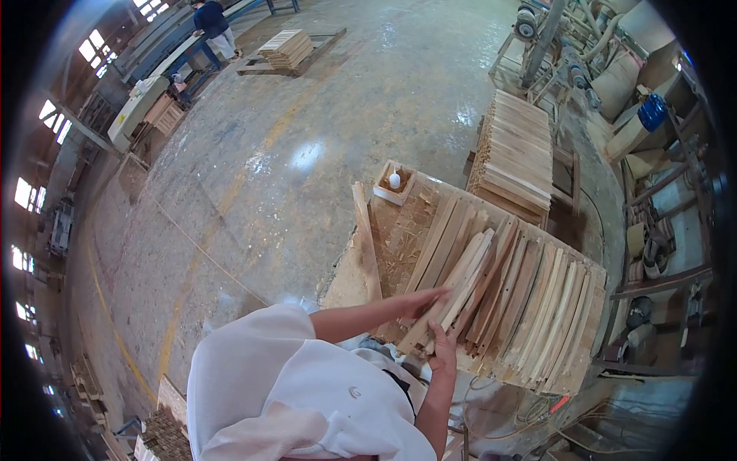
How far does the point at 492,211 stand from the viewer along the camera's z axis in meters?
0.752

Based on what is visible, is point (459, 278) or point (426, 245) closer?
point (459, 278)

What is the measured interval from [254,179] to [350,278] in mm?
1463

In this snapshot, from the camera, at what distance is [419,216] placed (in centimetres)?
76.6

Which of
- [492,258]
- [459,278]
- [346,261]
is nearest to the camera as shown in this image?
[459,278]

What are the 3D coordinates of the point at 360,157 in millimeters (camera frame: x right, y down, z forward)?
(-77, -554, 1669)

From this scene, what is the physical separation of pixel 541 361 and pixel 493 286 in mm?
328

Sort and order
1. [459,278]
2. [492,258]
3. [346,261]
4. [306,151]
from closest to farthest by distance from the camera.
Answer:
[459,278]
[492,258]
[346,261]
[306,151]

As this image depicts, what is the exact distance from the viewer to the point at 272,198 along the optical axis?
164.5cm

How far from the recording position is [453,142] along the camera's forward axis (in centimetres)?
165.2

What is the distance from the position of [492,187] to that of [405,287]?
0.761m

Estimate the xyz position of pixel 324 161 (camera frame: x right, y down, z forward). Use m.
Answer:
(-0.352, -0.543, 1.718)

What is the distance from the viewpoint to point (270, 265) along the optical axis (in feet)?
5.010

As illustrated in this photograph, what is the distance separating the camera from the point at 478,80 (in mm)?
1806

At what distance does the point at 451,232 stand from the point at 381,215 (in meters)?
0.236

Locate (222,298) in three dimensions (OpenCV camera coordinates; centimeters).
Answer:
(-114.5, 50.6, 150.5)

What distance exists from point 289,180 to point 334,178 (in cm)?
35.1

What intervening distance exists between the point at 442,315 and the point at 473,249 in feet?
0.714

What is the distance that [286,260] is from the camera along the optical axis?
1530 millimetres

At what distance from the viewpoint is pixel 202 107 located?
84.66 inches

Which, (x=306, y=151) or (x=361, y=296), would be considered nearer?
(x=361, y=296)

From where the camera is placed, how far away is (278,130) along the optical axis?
1856mm
